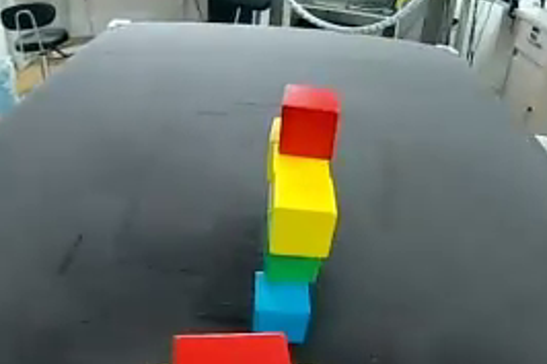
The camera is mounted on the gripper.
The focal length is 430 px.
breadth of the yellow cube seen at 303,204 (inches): 1.2
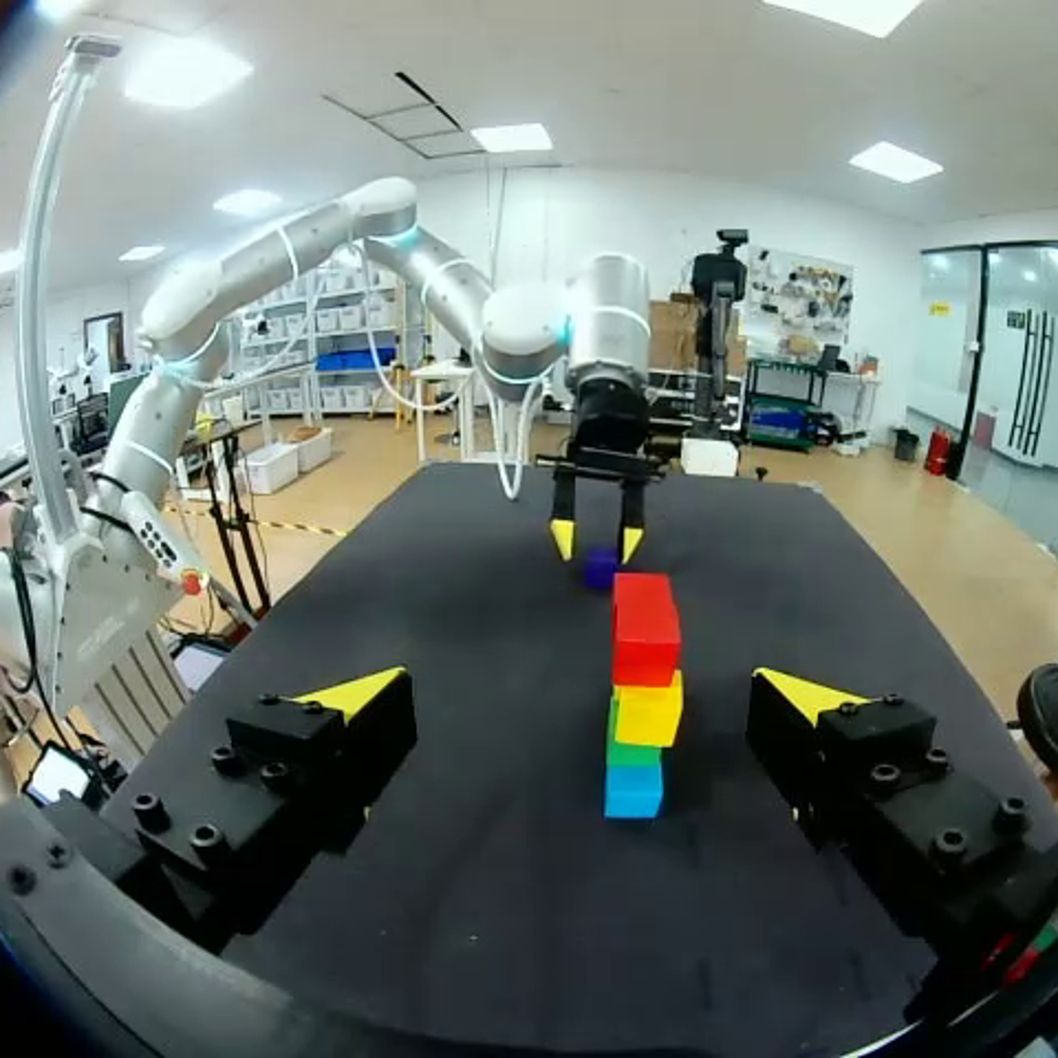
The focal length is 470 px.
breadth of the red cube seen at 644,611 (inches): 1.2
